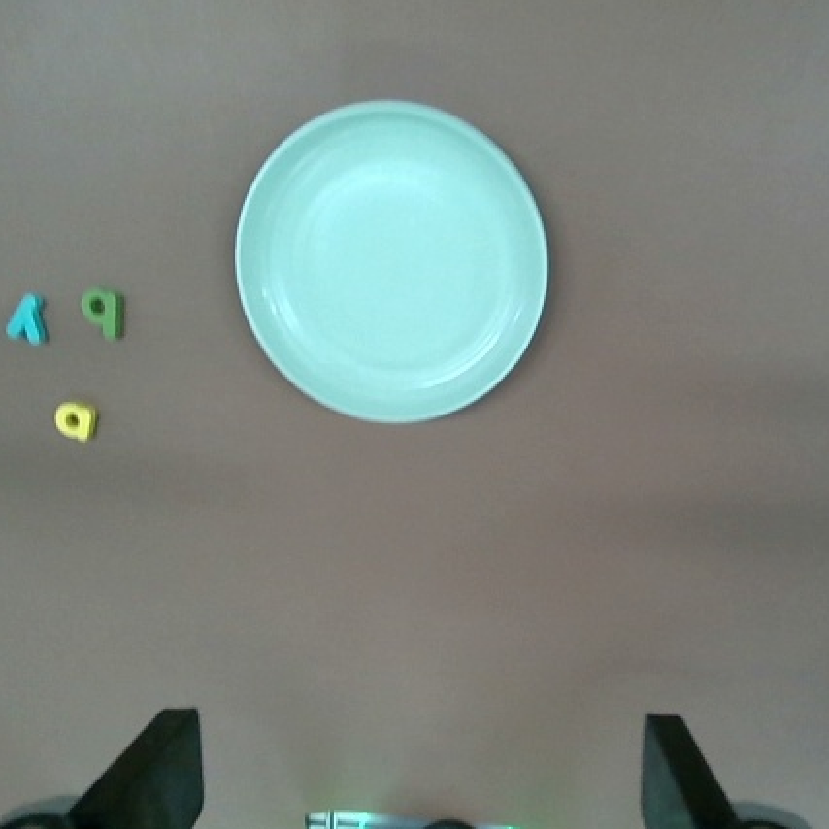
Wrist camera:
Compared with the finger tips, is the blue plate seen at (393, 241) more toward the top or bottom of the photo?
Top
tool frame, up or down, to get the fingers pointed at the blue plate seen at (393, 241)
Up
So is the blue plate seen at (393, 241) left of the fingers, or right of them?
left
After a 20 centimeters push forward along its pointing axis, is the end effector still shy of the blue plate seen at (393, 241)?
Yes
